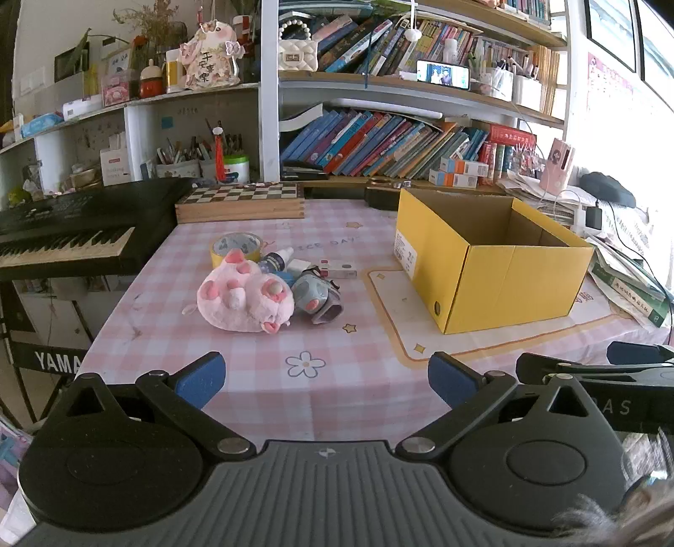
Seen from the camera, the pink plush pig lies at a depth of 31.7 centimetres.
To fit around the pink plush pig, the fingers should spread 9.6 centimetres.
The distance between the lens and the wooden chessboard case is 63.9 centimetres.
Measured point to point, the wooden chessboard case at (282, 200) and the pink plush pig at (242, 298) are 37.2 centimetres apart.
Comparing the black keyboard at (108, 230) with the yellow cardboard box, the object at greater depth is the black keyboard.
